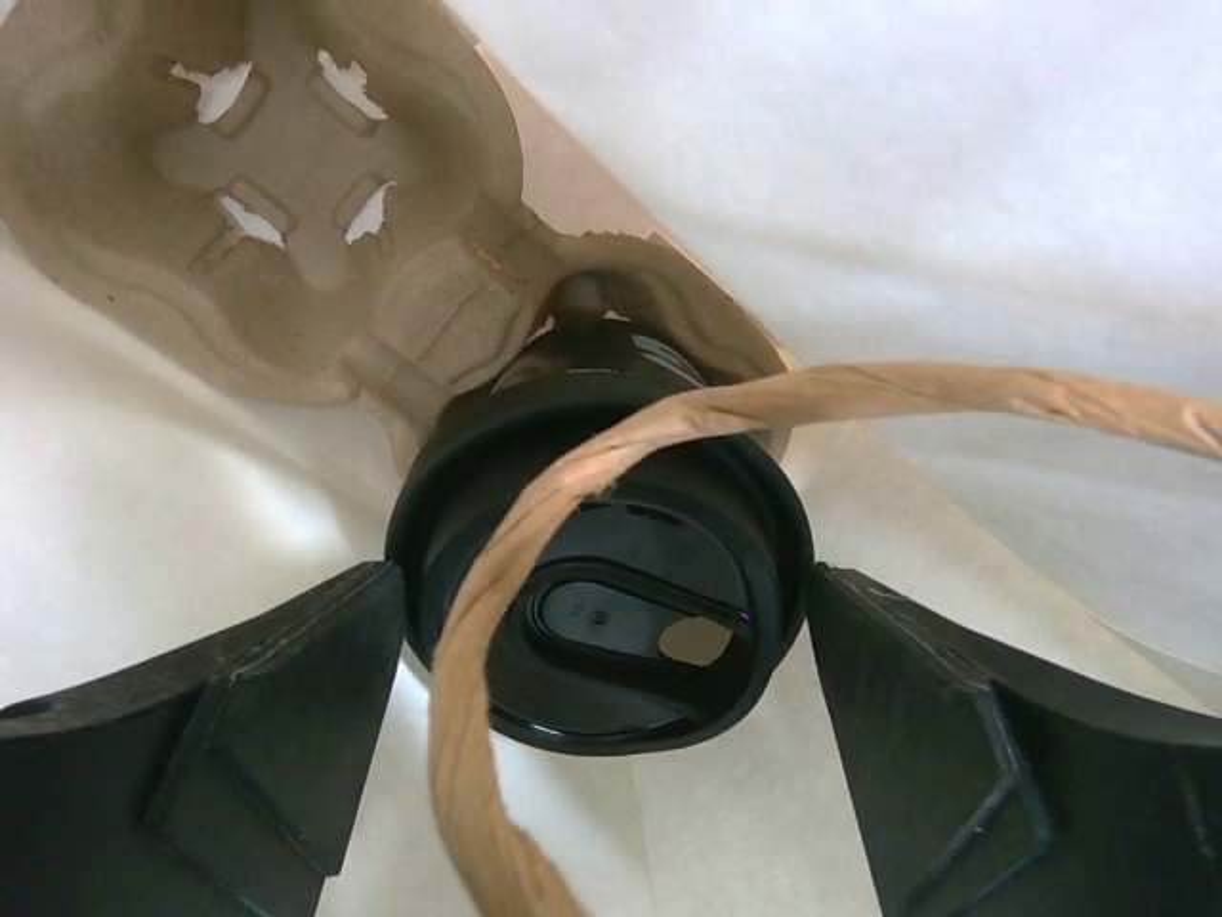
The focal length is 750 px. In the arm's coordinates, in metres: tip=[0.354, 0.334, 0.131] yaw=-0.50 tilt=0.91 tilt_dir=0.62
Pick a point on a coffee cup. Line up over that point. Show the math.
Coffee cup: at (631, 633)
Spot straight below the gripper: (592, 550)
Error right in the picture ≈ 0.004 m
Error up in the picture ≈ -0.016 m
Picture right, in the arm's axes = (cos(yaw), sin(yaw)) = (cos(-0.50), sin(-0.50)) = (0.878, -0.479)
Picture up, in the arm's axes = (-sin(yaw), cos(yaw)) = (0.479, 0.878)
Move = error right * picture right + error up * picture up = 0.004 * (0.878, -0.479) + (-0.016) * (0.479, 0.878) = (-0.004, -0.016) m
New position = tip + move = (0.354, 0.334) + (-0.004, -0.016) = (0.350, 0.318) m
Distance to move = sqrt((-0.004)^2 + (-0.016)^2) = 0.016 m
Lined up before moving (within 0.02 m)? 0.016 < 0.02, so yes
